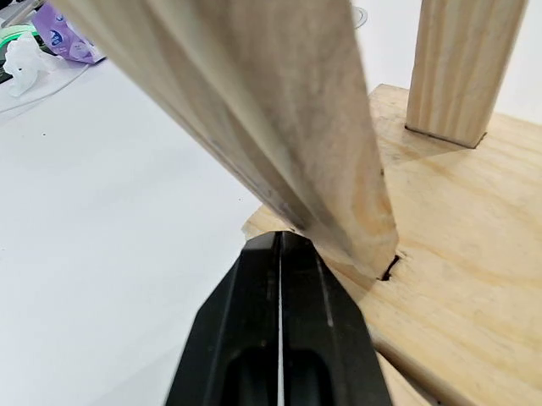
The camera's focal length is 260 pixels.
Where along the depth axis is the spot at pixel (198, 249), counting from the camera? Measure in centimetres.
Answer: 15.8 centimetres
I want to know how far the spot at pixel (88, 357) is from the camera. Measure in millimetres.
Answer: 138 millimetres
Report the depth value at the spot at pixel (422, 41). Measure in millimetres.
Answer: 111 millimetres
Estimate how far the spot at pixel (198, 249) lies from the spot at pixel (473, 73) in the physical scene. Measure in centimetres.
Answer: 16.1 centimetres
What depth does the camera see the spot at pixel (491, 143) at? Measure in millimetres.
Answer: 122 millimetres
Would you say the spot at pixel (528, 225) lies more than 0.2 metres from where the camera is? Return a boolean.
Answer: false
